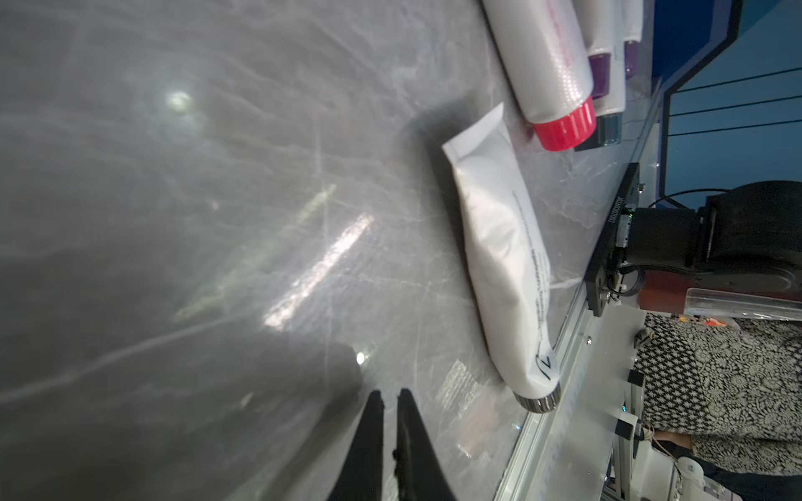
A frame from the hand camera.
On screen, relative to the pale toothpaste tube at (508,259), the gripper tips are lower.
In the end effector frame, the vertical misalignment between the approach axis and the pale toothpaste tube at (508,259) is 34mm up.
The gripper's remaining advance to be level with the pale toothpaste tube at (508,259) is 34mm.
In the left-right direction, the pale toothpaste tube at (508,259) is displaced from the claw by 45mm to the right.
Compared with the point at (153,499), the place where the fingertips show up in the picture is higher.
